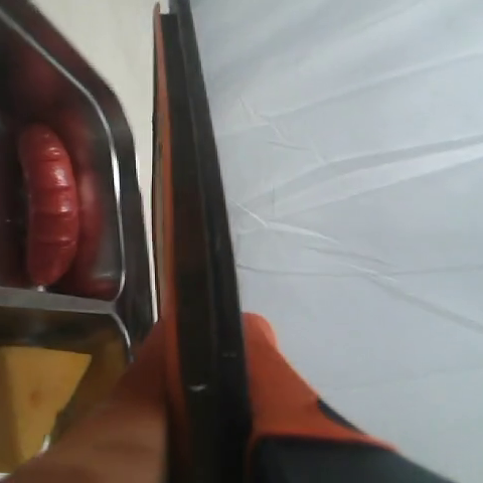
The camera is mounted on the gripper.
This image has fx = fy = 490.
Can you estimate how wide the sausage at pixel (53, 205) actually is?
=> Roughly 26 millimeters
